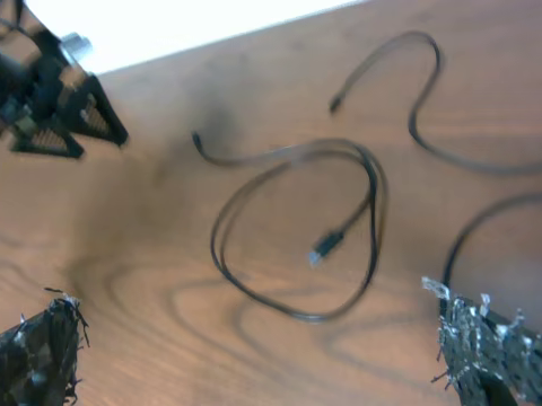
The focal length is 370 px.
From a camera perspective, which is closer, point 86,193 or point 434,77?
point 434,77

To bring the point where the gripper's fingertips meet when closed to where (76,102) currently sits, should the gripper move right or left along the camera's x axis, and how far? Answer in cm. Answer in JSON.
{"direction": "left", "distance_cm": 18.0}

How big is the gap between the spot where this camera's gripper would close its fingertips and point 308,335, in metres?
0.241

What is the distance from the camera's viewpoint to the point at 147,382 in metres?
0.356

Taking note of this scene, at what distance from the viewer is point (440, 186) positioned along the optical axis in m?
0.353

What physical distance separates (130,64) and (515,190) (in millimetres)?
908

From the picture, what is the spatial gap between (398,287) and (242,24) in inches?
24.74

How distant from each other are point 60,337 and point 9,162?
3.334 feet

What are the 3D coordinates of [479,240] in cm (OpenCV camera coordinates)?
(17.0, 3.1, 30.8)

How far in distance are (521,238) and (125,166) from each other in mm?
565

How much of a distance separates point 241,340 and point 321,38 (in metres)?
0.486

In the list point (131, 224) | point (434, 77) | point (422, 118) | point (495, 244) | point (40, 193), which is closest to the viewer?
point (495, 244)

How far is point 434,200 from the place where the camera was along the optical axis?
1.137 ft

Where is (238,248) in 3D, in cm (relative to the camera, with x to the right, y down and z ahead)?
(-3.7, 5.1, 41.0)

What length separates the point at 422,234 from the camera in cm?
33.2

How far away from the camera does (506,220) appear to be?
309 millimetres

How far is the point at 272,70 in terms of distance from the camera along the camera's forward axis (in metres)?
0.609

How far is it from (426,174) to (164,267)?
1.019ft

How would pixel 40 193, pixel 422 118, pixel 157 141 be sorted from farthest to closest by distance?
pixel 40 193, pixel 157 141, pixel 422 118

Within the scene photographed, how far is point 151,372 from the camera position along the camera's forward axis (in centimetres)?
36.0

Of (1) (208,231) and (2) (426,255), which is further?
(1) (208,231)

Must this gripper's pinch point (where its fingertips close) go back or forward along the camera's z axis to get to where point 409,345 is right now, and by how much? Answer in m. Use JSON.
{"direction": "forward", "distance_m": 0.188}

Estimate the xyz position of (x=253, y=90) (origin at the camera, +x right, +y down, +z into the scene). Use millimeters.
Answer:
(-29, -183, 594)

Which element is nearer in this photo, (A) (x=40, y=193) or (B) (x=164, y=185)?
(B) (x=164, y=185)

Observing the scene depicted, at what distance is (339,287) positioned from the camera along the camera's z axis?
1.096 ft

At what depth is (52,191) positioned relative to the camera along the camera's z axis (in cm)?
68.8

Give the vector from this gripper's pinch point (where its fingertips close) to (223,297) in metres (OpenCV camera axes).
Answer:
(-0.045, 0.063, 0.285)
